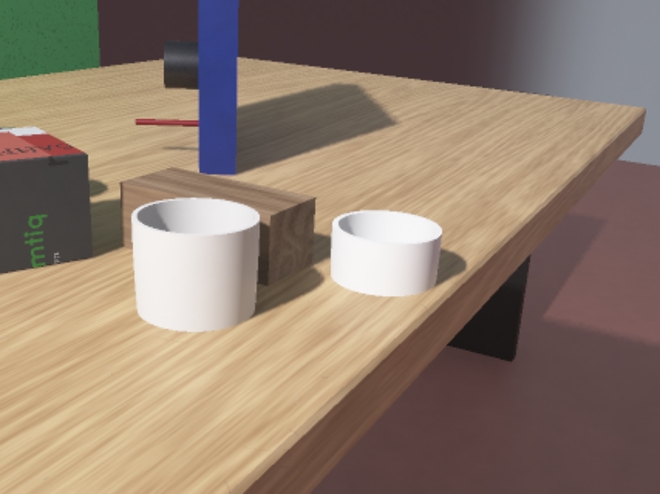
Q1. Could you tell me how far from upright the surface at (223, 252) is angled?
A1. 1 deg

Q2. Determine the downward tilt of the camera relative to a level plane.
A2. 19 deg

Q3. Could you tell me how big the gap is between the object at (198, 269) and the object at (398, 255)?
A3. 4.3 centimeters

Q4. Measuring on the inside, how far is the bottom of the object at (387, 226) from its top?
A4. 2.2 centimeters

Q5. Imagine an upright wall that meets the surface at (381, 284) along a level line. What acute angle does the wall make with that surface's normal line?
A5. 88 deg

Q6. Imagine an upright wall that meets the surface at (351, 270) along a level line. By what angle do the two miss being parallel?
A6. 1 deg

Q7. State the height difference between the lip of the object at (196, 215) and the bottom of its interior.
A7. 3.1 centimeters

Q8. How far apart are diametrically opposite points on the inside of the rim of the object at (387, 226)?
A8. 4.5 centimeters

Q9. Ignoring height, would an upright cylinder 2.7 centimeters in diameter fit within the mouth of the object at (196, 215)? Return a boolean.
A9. true

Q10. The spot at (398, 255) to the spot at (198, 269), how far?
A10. 9.3 centimeters

